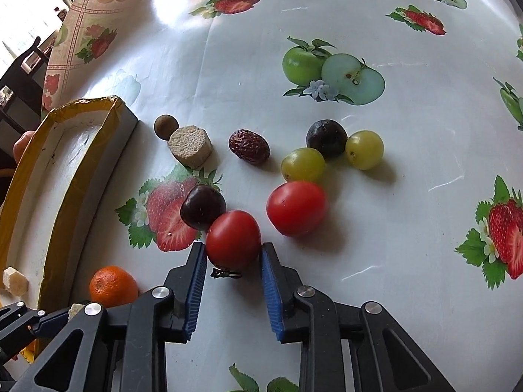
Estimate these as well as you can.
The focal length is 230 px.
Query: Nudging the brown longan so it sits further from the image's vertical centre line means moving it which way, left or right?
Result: Left
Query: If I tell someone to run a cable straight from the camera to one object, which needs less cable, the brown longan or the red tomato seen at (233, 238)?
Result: The red tomato
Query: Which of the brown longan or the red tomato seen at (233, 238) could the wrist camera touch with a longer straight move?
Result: The brown longan
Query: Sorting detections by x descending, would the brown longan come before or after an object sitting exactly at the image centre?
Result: After
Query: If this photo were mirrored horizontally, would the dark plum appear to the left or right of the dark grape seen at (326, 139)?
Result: Right
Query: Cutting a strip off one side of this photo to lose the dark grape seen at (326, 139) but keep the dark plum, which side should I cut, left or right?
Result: Right
